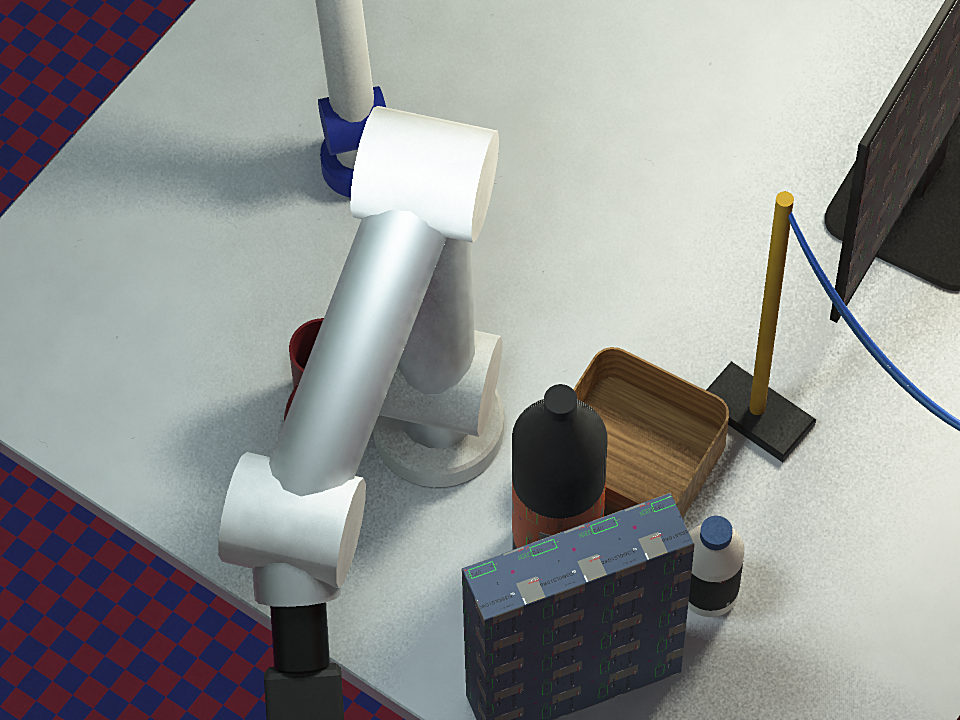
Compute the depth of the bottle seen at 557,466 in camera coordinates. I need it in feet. 10.2
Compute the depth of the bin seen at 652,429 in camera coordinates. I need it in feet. 11.1
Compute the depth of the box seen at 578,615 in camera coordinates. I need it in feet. 10.0
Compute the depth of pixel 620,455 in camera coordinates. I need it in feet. 11.1
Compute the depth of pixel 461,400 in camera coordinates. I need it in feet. 10.6
